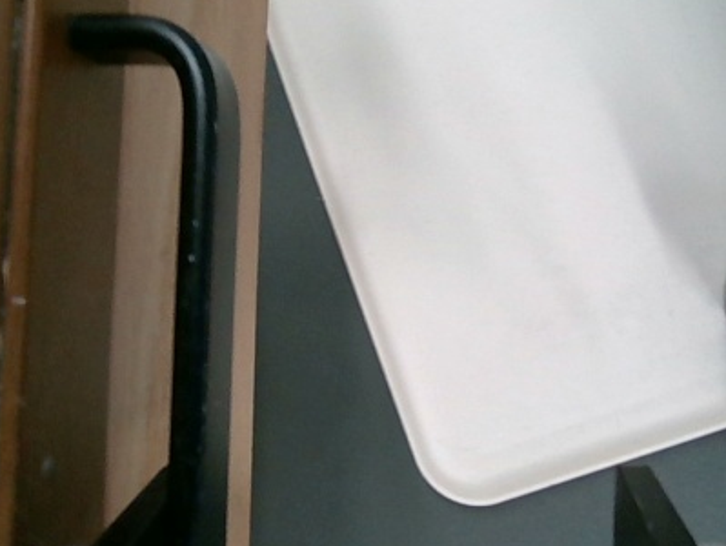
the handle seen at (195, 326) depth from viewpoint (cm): 13
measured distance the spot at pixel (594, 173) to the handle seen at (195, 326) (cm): 29
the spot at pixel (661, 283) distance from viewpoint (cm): 36
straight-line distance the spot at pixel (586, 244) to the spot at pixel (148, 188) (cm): 26
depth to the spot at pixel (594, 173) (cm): 37
